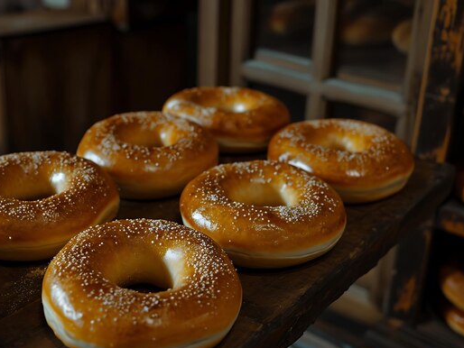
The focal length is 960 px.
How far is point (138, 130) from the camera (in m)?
0.783
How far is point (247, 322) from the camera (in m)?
0.614
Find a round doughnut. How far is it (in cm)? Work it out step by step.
Pixel: (133, 313)
Edge pixels: (42, 295), (241, 293)
Size in pixels = √((241 − 42)² + (295 − 293)²) = 199 px
Real size ≈ 12.3 cm
Depth = focal length × real size ÷ size in pixels = 960 × 12.3 ÷ 199 = 59.3 cm
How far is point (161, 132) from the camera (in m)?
0.784
